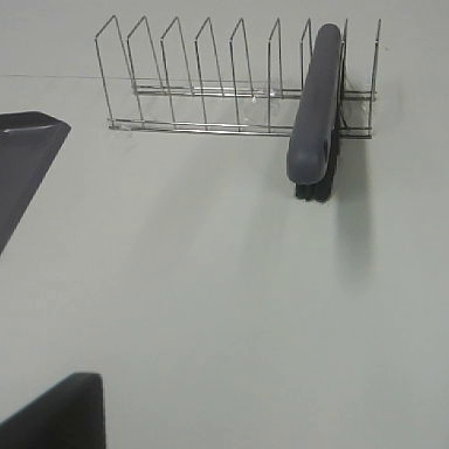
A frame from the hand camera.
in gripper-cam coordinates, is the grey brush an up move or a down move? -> up
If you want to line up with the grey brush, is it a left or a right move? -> right
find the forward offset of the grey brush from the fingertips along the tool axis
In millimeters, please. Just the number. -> 381
